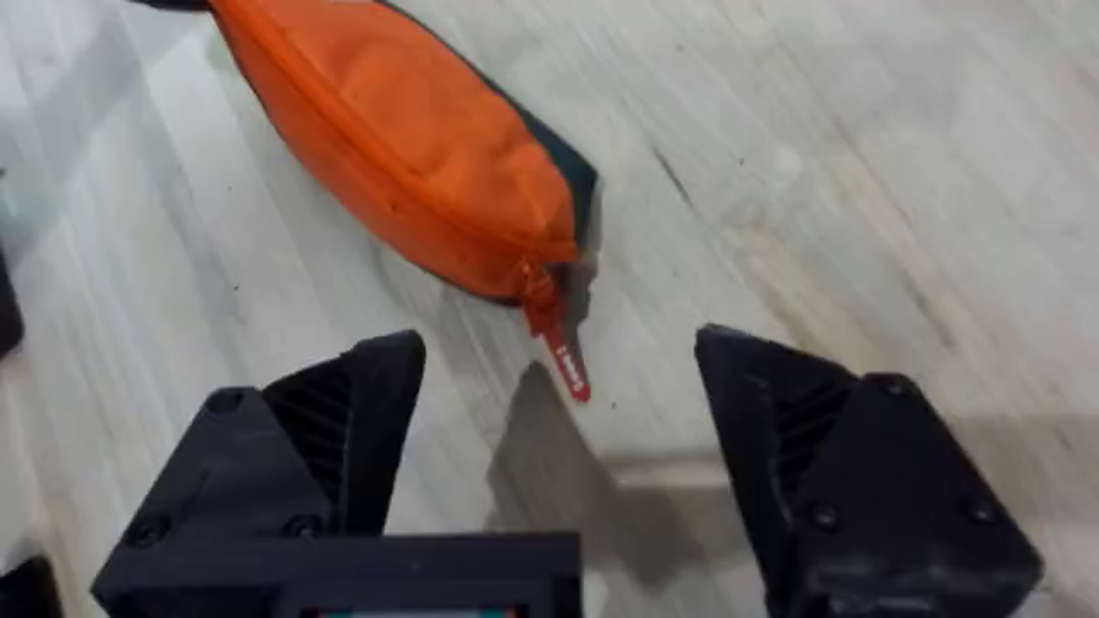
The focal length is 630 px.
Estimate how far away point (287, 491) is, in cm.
11.7
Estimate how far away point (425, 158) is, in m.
0.219
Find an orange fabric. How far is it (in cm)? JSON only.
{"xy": [414, 143], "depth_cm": 22.0}
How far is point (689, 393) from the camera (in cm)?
26.0
